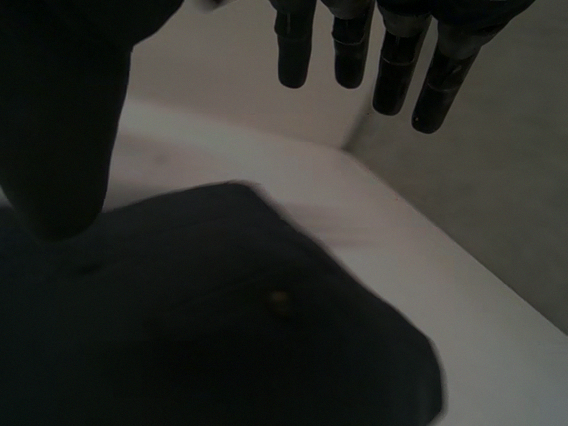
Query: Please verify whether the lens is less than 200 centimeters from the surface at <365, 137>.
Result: Yes.
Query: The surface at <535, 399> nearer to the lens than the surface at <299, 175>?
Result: Yes.
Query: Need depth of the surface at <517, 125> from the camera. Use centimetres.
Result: 64.1 centimeters.
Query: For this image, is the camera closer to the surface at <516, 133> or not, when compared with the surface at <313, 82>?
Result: Yes.
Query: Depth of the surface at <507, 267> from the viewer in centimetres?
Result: 63.8 centimeters.
